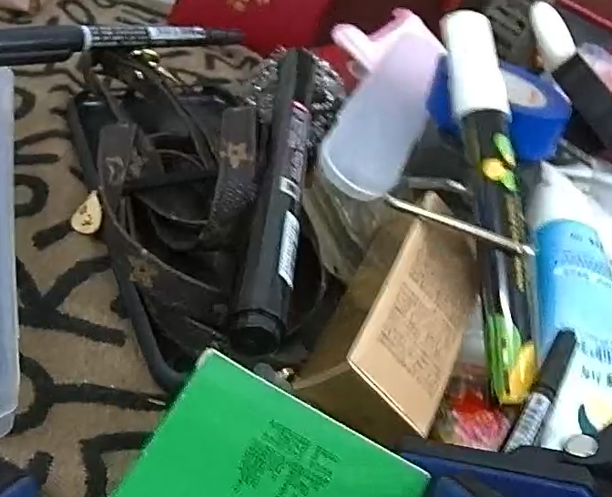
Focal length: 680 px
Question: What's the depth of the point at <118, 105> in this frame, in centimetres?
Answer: 24cm.

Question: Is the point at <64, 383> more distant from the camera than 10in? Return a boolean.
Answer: False

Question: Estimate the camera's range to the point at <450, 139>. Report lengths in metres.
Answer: 0.24m.

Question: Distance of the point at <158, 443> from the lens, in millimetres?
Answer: 137mm.

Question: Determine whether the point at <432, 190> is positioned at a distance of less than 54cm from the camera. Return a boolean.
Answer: True

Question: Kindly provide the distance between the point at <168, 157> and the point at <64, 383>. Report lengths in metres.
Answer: 0.09m.

